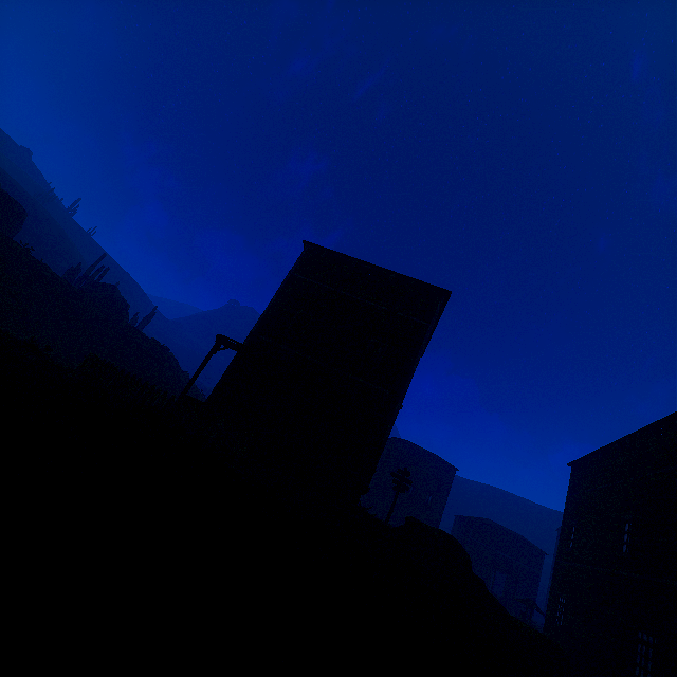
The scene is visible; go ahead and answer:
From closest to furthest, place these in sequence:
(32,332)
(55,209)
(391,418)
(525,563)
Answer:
1. (391,418)
2. (32,332)
3. (525,563)
4. (55,209)

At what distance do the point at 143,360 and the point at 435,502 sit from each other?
33.9 metres

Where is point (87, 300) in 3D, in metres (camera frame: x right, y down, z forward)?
(-21.26, -3.18, 28.64)

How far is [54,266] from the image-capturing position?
49438mm

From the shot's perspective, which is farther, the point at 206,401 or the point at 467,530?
the point at 467,530

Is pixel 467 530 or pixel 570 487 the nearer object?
pixel 570 487

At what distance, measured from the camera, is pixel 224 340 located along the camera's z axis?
14414 millimetres

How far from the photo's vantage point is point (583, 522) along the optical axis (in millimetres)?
18859

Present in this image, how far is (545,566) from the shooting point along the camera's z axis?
58938 mm

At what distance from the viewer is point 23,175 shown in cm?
6344

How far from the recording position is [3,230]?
2950 centimetres

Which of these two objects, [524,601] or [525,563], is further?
[525,563]

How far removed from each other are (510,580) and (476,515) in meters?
46.3

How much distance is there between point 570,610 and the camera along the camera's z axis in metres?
17.1

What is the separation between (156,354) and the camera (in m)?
31.9

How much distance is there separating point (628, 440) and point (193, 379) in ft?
67.8

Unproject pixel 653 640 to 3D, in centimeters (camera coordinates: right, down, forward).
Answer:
(1052, 1009, 1131)

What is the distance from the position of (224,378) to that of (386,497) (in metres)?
29.6

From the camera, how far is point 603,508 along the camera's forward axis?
1716 centimetres

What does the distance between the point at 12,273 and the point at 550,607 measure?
125 feet

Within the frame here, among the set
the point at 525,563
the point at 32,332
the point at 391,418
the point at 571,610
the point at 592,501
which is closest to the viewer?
the point at 391,418

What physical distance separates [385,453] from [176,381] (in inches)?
1001

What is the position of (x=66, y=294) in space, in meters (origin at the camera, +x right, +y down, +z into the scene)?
(-21.05, -3.39, 26.16)
